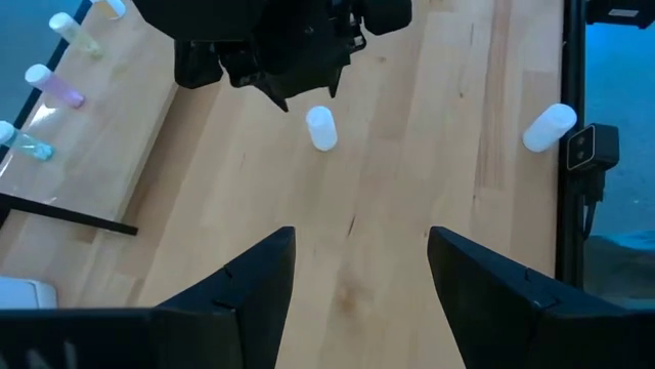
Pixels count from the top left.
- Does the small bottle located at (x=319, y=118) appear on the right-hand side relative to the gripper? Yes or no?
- no
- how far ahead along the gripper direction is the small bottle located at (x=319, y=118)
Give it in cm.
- 29.7 centimeters
